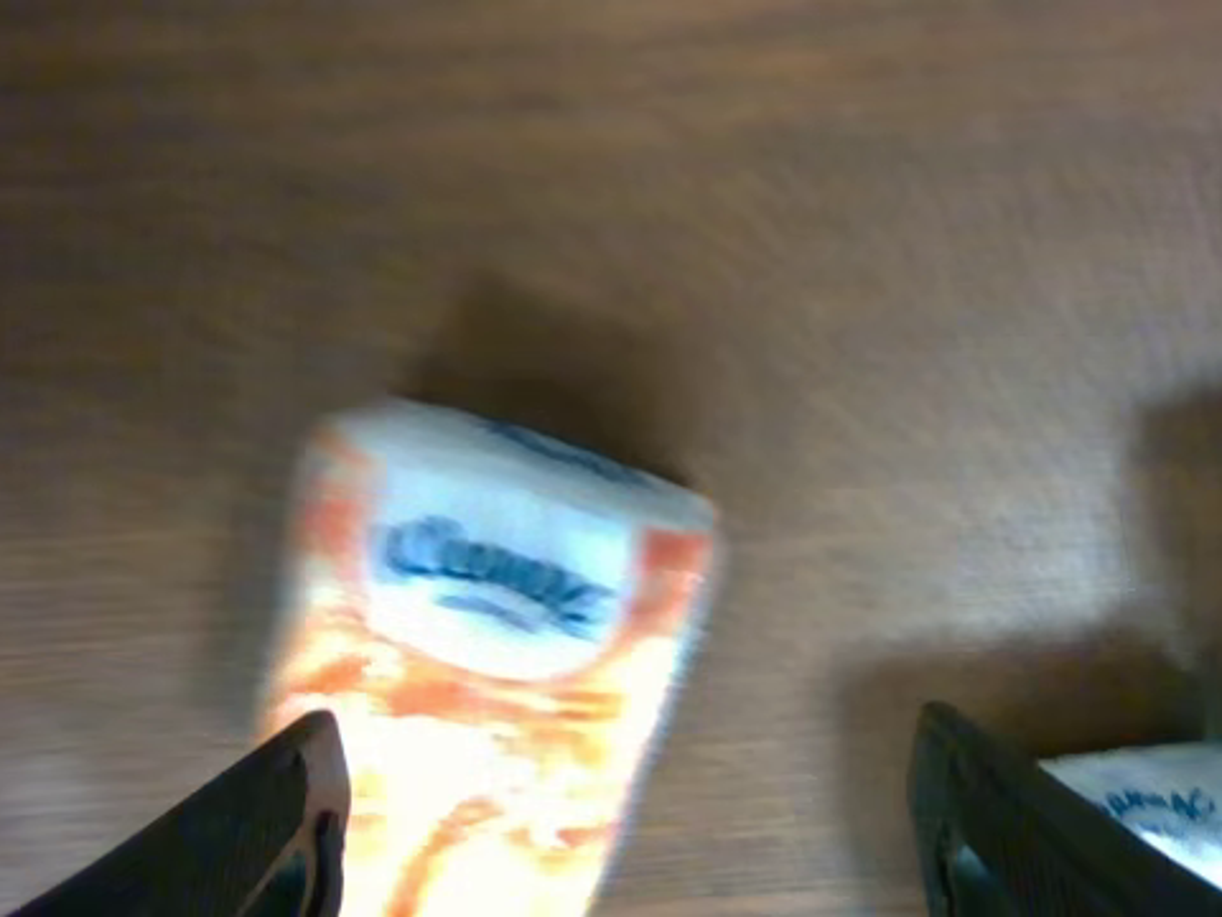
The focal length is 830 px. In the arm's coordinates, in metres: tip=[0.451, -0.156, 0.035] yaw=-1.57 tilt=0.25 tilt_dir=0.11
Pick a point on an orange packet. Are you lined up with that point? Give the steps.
Orange packet: pixel (505, 561)
Where the gripper would land: (636, 612)
Offset right in the image: about -0.016 m
Offset up in the image: about 0.018 m
Image right, in the arm's axes = (cos(yaw), sin(yaw)) = (cos(-1.57), sin(-1.57)) = (0.001, -1.000)
Image up, in the arm's axes = (-sin(yaw), cos(yaw)) = (1.000, 0.001)
Move = offset right * image right + offset up * image up = -0.016 * (0.001, -1.000) + 0.018 * (1.000, 0.001) = (0.018, 0.016) m
Target = tip + move = (0.451, -0.156) + (0.018, 0.016) = (0.469, -0.140) m
Distance to move = sqrt(0.018^2 + 0.016^2) = 0.024 m
Lined up (within 0.02 m)? 0.024 >= 0.02, so no
